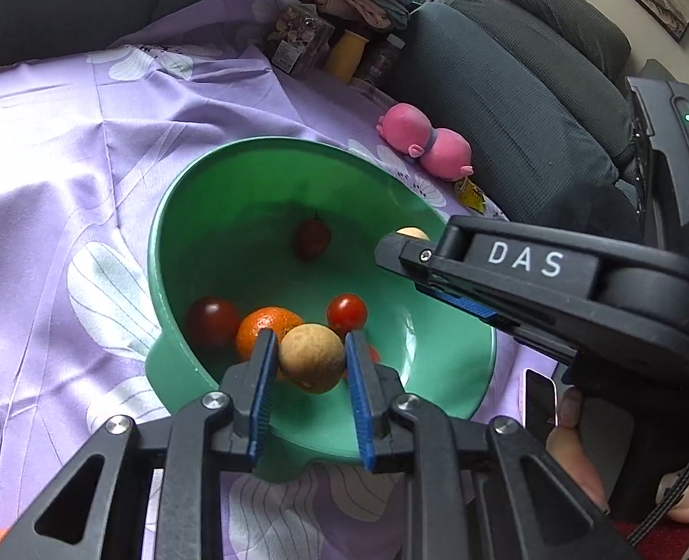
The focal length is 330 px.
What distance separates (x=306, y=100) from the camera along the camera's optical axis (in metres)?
0.44

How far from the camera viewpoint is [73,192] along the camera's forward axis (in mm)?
150

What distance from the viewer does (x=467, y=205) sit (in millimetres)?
555

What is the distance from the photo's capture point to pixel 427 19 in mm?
596

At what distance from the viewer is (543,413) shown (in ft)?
1.09

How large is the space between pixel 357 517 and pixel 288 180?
232 mm

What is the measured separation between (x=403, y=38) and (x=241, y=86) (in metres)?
0.48

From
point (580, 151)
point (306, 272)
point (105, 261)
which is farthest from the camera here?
point (580, 151)

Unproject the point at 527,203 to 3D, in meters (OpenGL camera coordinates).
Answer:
(0.371, 0.145, -0.567)

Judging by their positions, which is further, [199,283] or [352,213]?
[352,213]

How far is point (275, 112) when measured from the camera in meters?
0.35

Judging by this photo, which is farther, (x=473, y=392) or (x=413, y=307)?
(x=413, y=307)

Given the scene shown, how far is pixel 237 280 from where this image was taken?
209 millimetres

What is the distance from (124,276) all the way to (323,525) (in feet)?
0.59

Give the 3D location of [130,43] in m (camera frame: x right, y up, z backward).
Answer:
(-0.321, 0.361, -0.315)

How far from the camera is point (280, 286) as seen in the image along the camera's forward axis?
0.23 meters

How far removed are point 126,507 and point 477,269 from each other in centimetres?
10.0

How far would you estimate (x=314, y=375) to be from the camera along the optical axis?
0.12 meters

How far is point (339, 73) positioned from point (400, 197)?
0.51 meters

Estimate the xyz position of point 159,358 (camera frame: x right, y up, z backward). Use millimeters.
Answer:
(-63, -28, -97)

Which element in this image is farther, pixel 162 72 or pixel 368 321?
pixel 162 72

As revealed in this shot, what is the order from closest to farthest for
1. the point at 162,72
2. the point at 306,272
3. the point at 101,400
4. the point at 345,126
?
the point at 101,400
the point at 306,272
the point at 162,72
the point at 345,126

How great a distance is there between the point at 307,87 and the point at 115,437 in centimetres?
55.6
